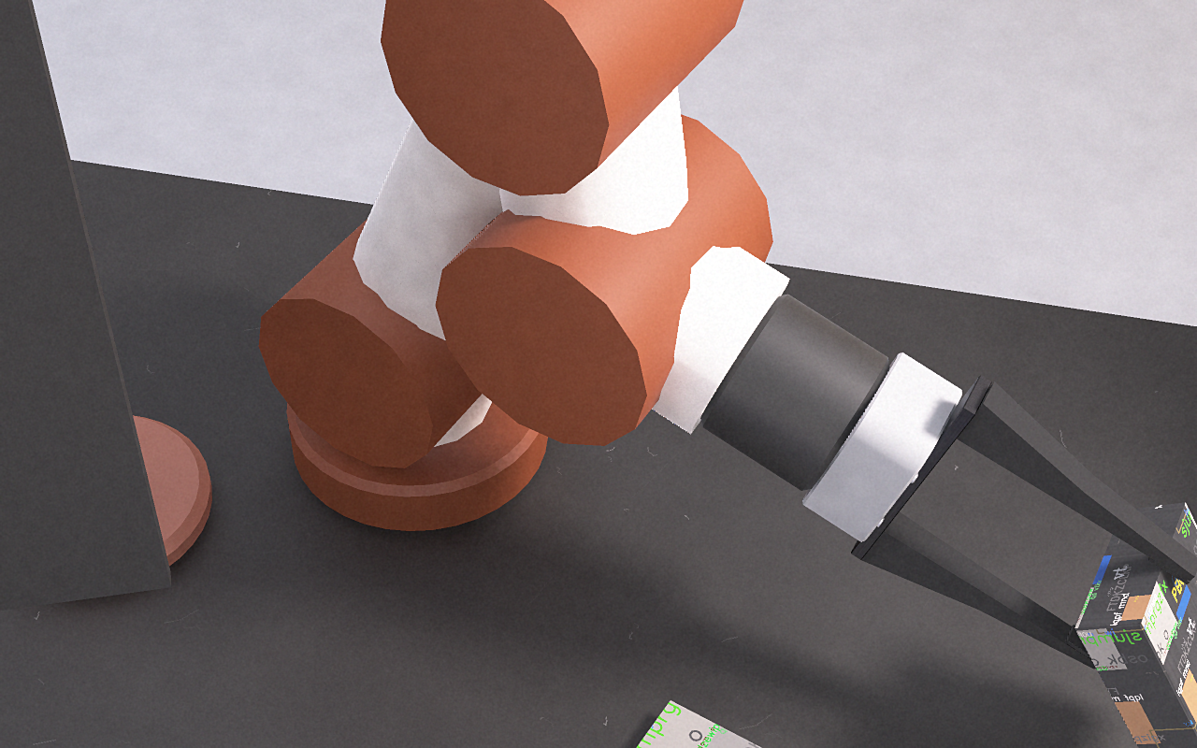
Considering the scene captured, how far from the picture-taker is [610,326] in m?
0.739

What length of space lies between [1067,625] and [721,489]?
22.1cm

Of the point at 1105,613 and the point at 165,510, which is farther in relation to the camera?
the point at 165,510

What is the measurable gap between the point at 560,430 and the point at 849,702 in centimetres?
20.7

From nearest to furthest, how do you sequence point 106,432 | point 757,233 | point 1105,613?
1. point 106,432
2. point 1105,613
3. point 757,233

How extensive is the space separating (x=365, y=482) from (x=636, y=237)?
0.246 m

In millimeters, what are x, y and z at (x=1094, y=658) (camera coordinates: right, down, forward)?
(208, 119, 757)

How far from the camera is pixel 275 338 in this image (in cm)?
90.3

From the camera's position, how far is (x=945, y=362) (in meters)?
1.045

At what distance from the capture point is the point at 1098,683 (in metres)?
0.886

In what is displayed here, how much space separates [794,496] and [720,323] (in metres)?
0.230

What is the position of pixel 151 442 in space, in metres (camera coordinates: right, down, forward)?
(-0.239, 0.037, 0.967)

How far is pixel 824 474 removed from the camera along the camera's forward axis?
30.70 inches

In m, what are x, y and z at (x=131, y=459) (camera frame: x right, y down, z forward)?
(-0.176, 0.032, 0.682)

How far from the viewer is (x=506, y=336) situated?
2.558ft

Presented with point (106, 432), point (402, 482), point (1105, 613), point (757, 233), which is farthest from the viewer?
point (402, 482)

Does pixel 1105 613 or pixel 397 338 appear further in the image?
pixel 397 338

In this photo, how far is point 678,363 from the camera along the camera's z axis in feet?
2.518

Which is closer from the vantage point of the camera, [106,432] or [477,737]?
[106,432]

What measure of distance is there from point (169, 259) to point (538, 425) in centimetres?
38.5

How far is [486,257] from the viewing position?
2.473 feet

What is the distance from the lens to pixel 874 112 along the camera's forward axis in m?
2.268

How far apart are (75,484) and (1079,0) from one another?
6.683ft
